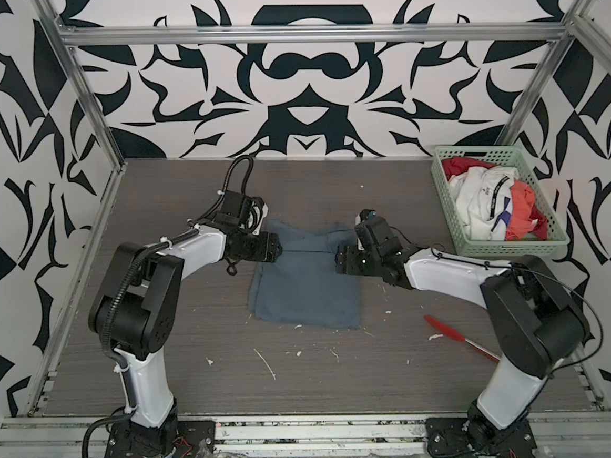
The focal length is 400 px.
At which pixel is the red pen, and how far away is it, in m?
(431, 320), 0.889 m
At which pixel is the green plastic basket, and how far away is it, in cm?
(500, 185), 105.2 cm
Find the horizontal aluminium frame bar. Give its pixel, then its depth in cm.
(70, 34), 94.6 cm
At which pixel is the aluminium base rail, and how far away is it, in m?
(18, 444), 0.766 m
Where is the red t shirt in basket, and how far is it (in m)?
(527, 221), 0.999 m
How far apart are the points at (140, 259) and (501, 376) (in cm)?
55.1
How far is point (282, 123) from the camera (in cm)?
118.0
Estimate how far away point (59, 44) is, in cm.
96.0
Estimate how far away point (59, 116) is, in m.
0.96
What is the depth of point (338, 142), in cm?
123.6
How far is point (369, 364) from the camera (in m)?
0.85
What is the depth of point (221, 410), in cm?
79.6
